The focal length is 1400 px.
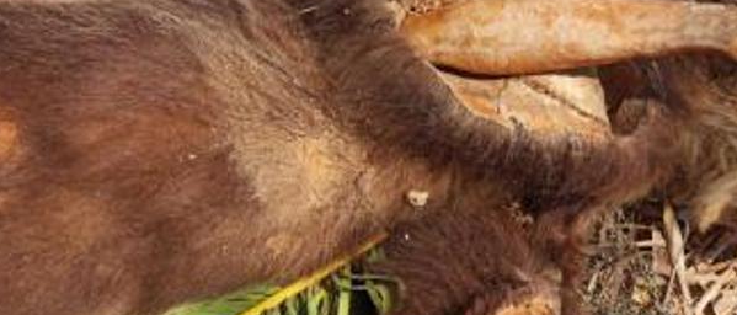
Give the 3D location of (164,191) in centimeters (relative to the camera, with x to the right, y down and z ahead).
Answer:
(-49, 8, 331)

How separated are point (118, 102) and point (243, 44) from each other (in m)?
0.39

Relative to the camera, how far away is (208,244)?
3372 mm

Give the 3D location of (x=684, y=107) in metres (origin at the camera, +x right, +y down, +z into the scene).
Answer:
(0.83, -0.13, 3.75)

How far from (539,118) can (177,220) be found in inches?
36.6

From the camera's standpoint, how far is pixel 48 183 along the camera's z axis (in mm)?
3233

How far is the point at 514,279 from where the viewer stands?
10.8 ft

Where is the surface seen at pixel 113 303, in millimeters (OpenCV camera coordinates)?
(-616, 353, 3338)

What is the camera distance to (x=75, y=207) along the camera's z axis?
325cm

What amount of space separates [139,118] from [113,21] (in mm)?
294

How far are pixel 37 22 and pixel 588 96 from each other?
1395 mm

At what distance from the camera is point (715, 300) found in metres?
3.98

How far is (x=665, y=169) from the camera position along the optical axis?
3.63 m

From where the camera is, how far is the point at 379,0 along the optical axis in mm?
3495

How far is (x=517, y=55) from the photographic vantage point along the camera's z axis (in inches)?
135

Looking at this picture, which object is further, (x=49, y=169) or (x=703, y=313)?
(x=703, y=313)

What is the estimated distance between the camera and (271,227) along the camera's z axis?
344cm

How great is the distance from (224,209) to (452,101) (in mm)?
609

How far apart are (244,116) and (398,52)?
16.1 inches
